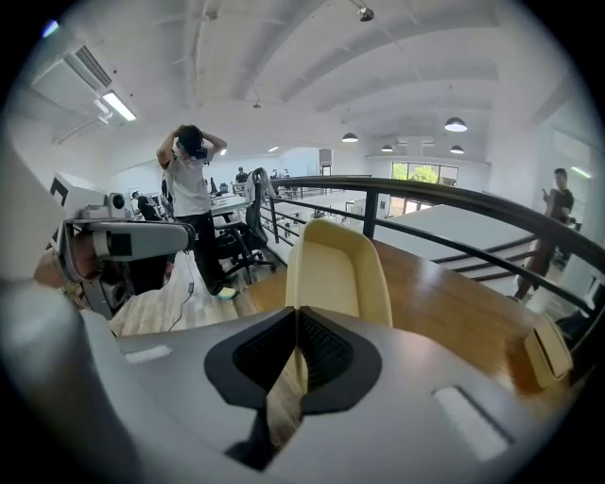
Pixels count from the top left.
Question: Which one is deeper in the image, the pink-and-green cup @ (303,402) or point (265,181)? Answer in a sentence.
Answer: I can't spot any pink-and-green cup.

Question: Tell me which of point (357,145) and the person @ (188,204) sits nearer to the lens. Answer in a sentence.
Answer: The person @ (188,204) is nearer the lens.

